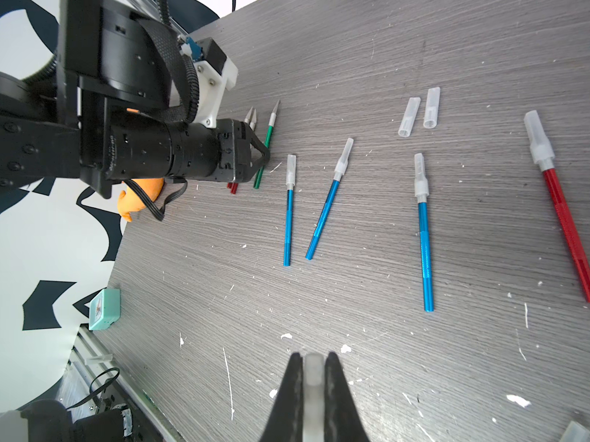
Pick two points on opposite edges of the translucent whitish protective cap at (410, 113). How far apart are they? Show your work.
True size ≈ 4.4 cm
Endpoints: (403, 137), (415, 97)
Size in the image = √((415 − 403)² + (137 − 97)²) = 42 px
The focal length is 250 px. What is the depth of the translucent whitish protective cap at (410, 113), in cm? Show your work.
Distance = focal length × true size ÷ size in the image = 250 × 4.4 ÷ 42 = 26.2 cm
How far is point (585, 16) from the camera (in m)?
0.211
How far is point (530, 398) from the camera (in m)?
0.177
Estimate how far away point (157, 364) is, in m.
0.416
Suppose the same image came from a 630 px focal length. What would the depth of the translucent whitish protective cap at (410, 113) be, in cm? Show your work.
Distance = focal length × true size ÷ size in the image = 630 × 4.4 ÷ 42 = 66.0 cm
